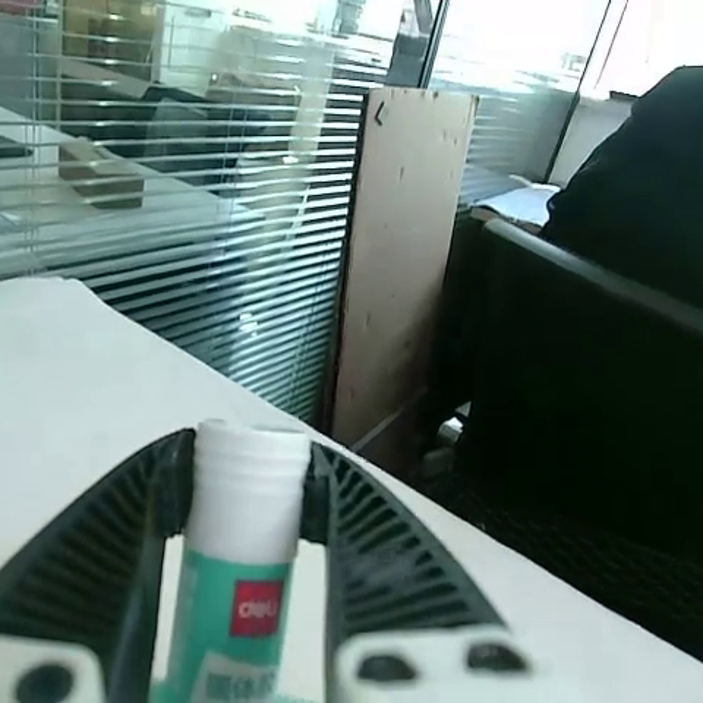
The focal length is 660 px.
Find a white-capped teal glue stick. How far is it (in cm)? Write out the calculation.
Position in the image: (243, 523)
Endpoints: (184, 560), (290, 573)
Size in pixels = √((290 - 184)² + (573 - 560)²) = 107 px
Real size ≈ 2.0 cm
Depth = focal length · real size / size in pixels = 660 · 2.0 / 107 = 12.3 cm
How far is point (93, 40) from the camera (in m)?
0.76
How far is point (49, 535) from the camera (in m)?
0.10
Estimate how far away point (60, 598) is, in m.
0.09
